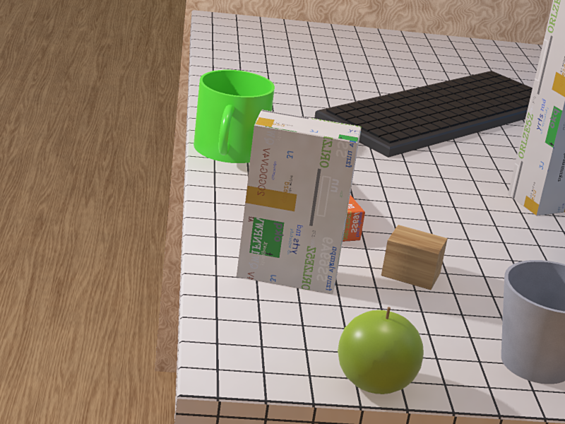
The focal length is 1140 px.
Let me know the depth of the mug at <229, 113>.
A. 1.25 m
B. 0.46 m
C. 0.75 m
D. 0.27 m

A

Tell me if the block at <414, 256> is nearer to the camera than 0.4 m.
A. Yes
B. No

B

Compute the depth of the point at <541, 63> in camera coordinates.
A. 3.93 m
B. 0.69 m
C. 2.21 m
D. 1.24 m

D

